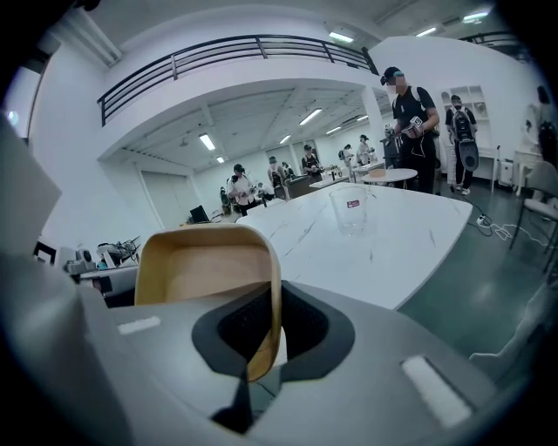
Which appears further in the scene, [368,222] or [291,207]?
[291,207]

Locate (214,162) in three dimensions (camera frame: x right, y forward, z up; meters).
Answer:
(-2.570, 4.605, 2.250)

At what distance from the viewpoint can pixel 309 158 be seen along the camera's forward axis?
2.999 m

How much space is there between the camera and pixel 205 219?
458.9 cm

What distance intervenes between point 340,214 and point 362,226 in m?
0.061

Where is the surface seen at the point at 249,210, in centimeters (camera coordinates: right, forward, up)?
(-51.9, 223.2, 16.7)

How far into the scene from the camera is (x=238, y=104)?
2.210 m

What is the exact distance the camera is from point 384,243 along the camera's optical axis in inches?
8.80

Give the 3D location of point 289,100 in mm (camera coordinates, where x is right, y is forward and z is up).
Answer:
(236, 2509, 2853)

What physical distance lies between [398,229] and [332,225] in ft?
0.559

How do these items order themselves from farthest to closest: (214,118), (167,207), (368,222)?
(167,207), (214,118), (368,222)

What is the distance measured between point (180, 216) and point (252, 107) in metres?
3.928

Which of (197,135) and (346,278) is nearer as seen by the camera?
(346,278)

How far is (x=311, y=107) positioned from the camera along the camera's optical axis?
128.73 inches

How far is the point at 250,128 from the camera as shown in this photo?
3.740 meters

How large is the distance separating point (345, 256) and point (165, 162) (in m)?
5.270

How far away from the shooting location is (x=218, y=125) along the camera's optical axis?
2.780 meters

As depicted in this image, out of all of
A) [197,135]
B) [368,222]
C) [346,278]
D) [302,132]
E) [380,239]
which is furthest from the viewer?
[302,132]

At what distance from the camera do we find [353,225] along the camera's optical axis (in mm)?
273

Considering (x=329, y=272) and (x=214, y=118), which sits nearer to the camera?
(x=329, y=272)

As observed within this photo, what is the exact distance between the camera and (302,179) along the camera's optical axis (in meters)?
4.271

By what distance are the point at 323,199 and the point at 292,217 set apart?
0.208 metres

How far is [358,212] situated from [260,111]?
3923 mm
